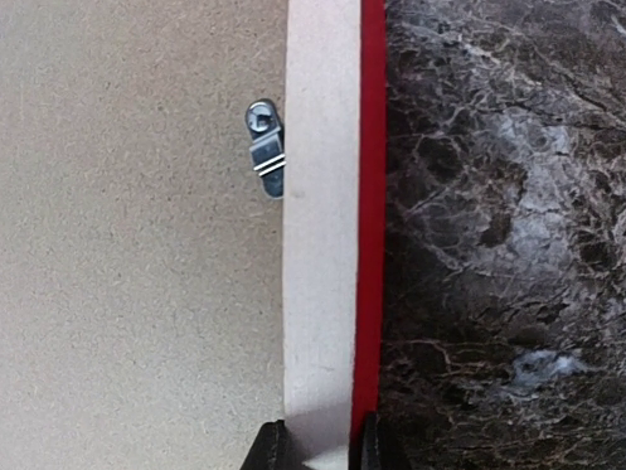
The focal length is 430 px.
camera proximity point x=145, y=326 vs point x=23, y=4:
point x=145, y=326
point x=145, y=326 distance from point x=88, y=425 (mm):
61
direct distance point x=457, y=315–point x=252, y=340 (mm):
50
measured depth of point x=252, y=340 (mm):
106
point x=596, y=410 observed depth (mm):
80
